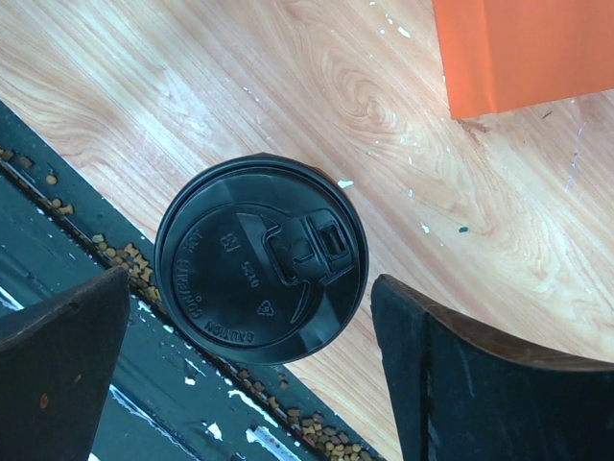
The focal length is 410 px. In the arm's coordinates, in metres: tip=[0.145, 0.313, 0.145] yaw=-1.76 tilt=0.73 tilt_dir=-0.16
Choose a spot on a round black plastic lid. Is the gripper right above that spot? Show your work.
Round black plastic lid: pixel (262, 258)
Spot straight below the gripper: (251, 270)
Offset right in the picture ≈ 0.004 m
Offset up in the picture ≈ 0.005 m
Picture right, in the arm's axes = (cos(yaw), sin(yaw)) = (cos(-1.76), sin(-1.76)) = (-0.188, -0.982)
Picture up, in the arm's axes = (-sin(yaw), cos(yaw)) = (0.982, -0.188)
Move = offset right × picture right + offset up × picture up = 0.004 × (-0.188, -0.982) + 0.005 × (0.982, -0.188) = (0.004, -0.005) m
Goal = tip + move = (0.145, 0.313) + (0.004, -0.005) = (0.149, 0.308) m
Length of the move = √(0.004² + (-0.005)²) = 0.006 m
Lined up (within 0.02 m)? 0.006 < 0.02, so yes
